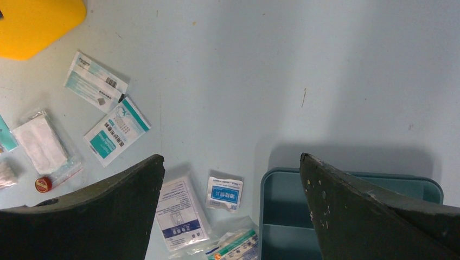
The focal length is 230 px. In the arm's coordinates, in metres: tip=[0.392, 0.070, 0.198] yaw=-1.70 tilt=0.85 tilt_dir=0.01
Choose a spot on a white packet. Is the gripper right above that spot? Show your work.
White packet: pixel (120, 128)
Spot straight below the gripper: (252, 136)
Error right in the image ≈ -0.202 m
Error up in the image ≈ 0.010 m
Image right, in the arm's axes = (cos(yaw), sin(yaw)) = (cos(-1.70), sin(-1.70)) = (-0.129, -0.992)
Image up, in the arm's axes = (-sin(yaw), cos(yaw)) = (0.992, -0.129)
Move = error right * image right + error up * image up = -0.202 * (-0.129, -0.992) + 0.010 * (0.992, -0.129) = (0.036, 0.199) m
Target = tip + move = (0.392, 0.070) + (0.036, 0.199) = (0.428, 0.269) m
Distance to move = sqrt(0.036^2 + 0.199^2) = 0.202 m
Lined up (within 0.02 m)? 0.202 >= 0.02, so no
